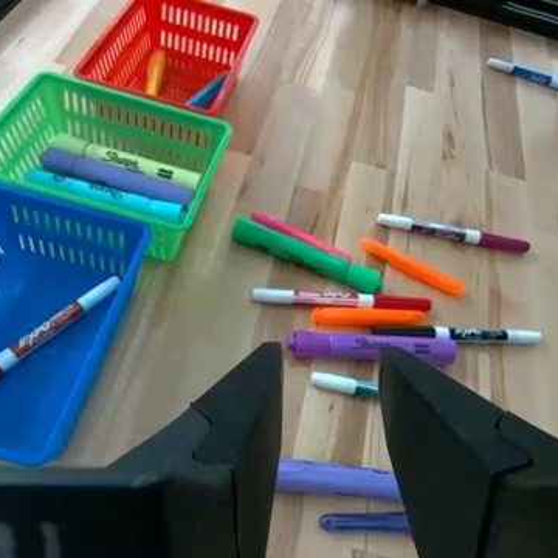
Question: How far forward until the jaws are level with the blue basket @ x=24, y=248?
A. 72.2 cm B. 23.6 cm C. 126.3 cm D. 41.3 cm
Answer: B

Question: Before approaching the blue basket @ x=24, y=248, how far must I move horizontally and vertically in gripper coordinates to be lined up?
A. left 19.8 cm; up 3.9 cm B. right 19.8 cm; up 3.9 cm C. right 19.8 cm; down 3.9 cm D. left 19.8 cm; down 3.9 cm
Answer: D

